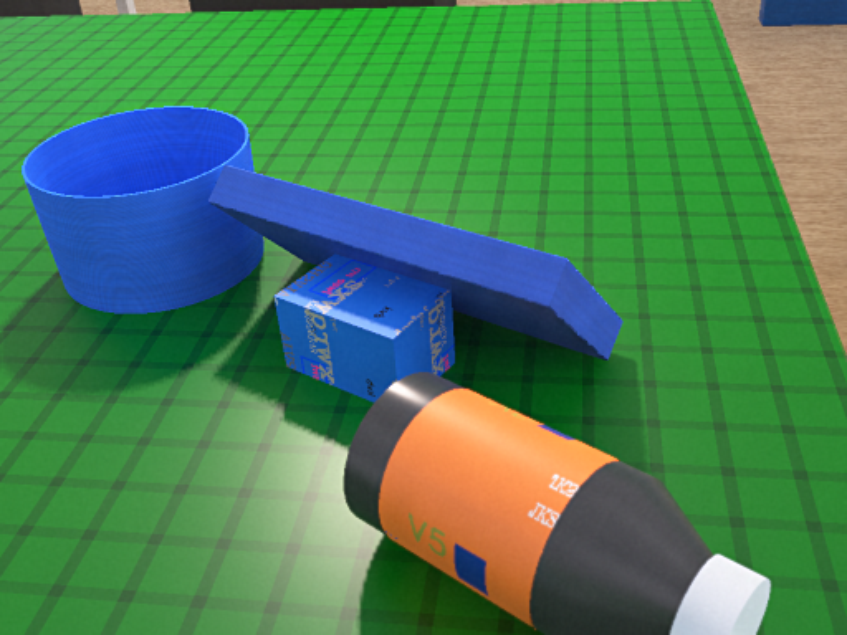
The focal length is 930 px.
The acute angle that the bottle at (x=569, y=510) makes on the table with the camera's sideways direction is 41°.
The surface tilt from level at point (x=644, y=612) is 67°.
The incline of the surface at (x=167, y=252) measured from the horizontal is 88°.
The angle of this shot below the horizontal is 34°.
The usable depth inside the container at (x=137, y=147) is 5.6 cm.
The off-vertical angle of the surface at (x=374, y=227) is 48°.
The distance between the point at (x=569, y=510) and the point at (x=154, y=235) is 24.2 cm.
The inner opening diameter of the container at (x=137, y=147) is 10.1 cm.
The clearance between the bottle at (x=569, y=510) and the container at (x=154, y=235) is 16.3 cm.
